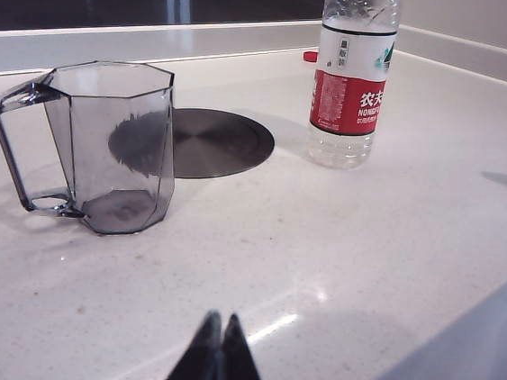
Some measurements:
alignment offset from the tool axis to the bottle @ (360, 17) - right 84mm, up 24mm
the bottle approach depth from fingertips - 280mm
